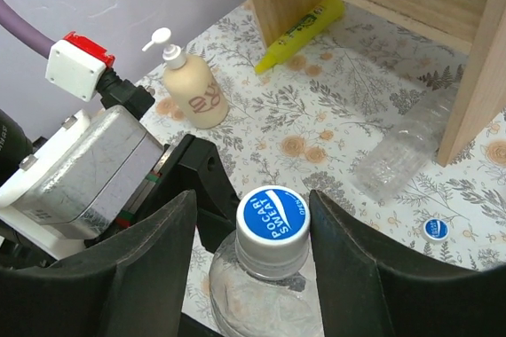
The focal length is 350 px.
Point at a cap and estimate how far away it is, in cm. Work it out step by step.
Location: (273, 214)
Edges: (271, 278), (274, 185)
Size in pixels = sqrt((274 - 271)**2 + (278 - 185)**2) = 93 px
Real size ~ 3.8 cm
Distance = focal length * real size / size in pixels = 350 * 3.8 / 93 = 14.3 cm
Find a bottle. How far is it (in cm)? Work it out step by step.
Location: (190, 83)
Edges: (156, 30), (218, 123)
Size in pixels = sqrt((218 - 156)**2 + (123 - 30)**2) = 112 px
Real size ~ 18.6 cm
Distance = focal length * real size / size in pixels = 350 * 18.6 / 112 = 58.1 cm
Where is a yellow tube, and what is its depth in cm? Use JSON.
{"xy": [328, 10], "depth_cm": 65.3}
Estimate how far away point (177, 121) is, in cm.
65.8
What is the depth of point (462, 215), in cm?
43.9
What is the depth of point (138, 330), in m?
0.074
